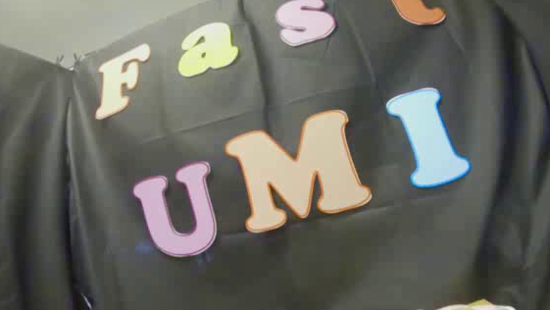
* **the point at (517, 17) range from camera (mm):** 770
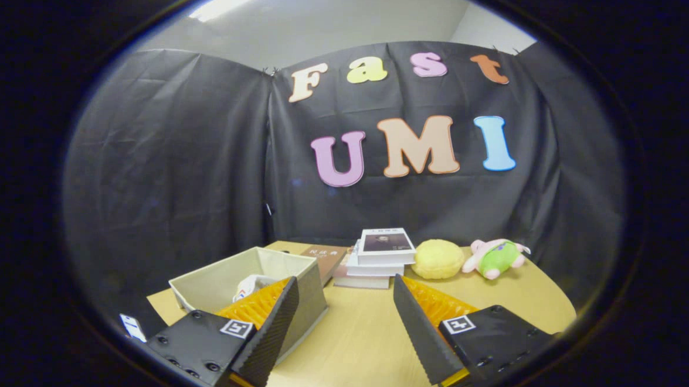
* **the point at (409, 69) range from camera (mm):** 815
